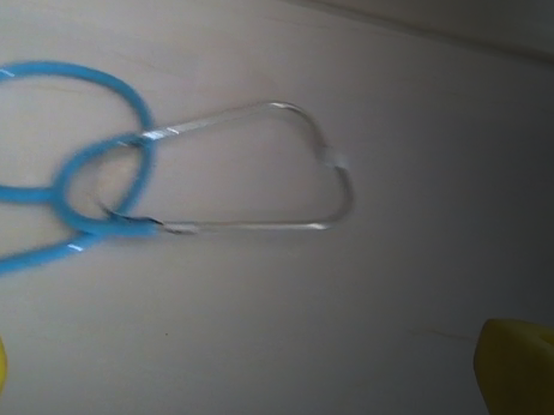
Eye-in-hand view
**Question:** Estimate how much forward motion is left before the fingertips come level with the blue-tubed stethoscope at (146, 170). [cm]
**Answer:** 20.6

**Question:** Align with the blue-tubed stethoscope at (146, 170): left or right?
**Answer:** left

